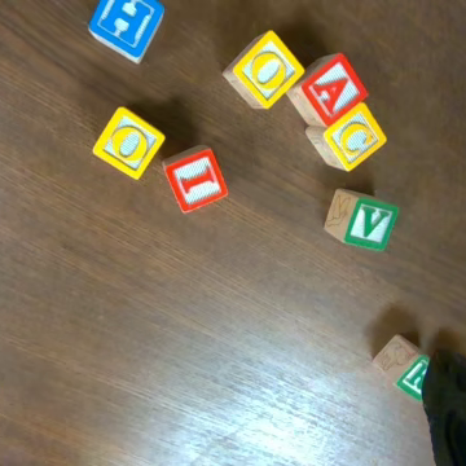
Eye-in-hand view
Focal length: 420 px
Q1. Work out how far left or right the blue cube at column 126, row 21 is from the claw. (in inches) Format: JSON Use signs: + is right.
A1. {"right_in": -1.3}

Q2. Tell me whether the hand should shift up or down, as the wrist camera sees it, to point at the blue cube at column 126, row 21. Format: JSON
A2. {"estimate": "up"}

